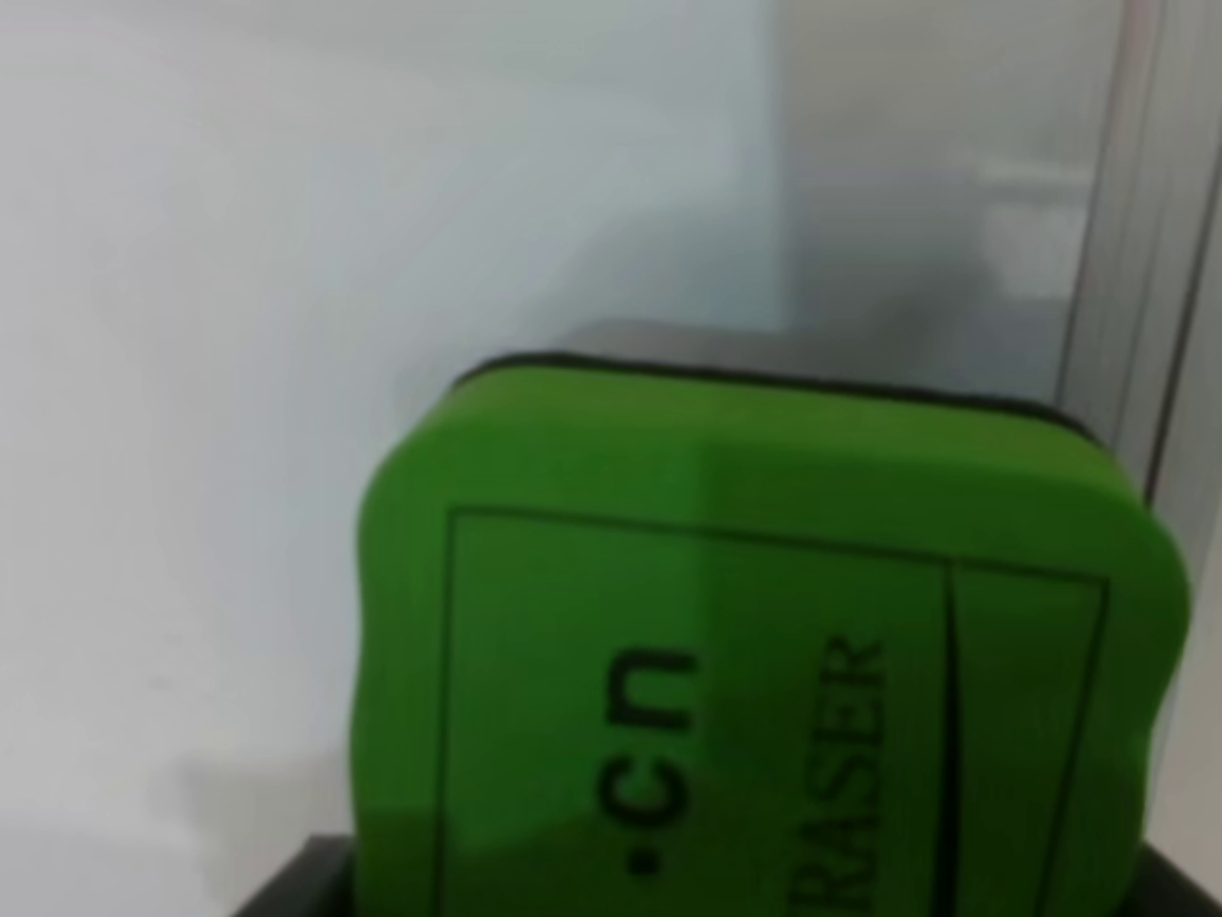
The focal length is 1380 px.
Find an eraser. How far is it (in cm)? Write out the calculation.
Pixel: (765, 754)
Edges: (351, 725), (1152, 725)
Size in pixels = 1152 − 351 = 801 px
Actual size ≈ 5.5 cm
Depth = focal length × actual size / size in pixels = 1380 × 5.5 / 801 = 9.5 cm
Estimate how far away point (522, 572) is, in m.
0.094
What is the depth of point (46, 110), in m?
0.137
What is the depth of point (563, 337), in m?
0.141
